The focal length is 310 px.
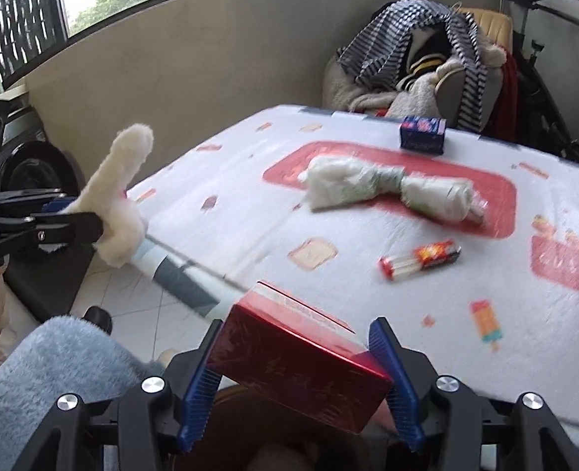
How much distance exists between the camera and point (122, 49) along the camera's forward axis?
926mm

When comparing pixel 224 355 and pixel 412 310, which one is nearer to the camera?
pixel 224 355

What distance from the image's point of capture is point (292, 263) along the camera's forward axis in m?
0.312

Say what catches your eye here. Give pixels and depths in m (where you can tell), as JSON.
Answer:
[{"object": "twisted white plastic wrapper", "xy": [378, 185], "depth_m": 0.379}, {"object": "red carton", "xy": [299, 358], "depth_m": 0.082}, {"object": "fluffy strip", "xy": [120, 190], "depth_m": 0.155}, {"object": "small red wrapper", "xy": [422, 255], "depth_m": 0.272}, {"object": "table", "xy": [572, 379]}, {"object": "blue box", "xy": [422, 132], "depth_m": 0.460}]

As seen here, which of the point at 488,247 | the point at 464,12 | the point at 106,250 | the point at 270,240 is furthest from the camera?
the point at 464,12

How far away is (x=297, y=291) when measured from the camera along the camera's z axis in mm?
279

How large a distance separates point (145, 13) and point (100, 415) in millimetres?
1328

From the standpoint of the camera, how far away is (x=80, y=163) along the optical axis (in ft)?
3.755

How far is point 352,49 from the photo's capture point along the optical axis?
3.035 ft

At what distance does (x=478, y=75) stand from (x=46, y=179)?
157.7cm

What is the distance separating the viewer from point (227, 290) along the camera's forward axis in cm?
30.0

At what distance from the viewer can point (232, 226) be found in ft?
1.258

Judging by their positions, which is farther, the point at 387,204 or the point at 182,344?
the point at 182,344

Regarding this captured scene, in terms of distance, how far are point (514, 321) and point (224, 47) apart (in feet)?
4.085

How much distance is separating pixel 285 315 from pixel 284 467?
478 millimetres

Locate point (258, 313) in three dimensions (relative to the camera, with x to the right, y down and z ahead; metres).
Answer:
(-0.009, 0.022, 0.086)

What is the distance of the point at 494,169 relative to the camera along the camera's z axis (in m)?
0.401

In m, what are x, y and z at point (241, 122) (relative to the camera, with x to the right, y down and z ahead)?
(-0.122, -0.287, 0.737)
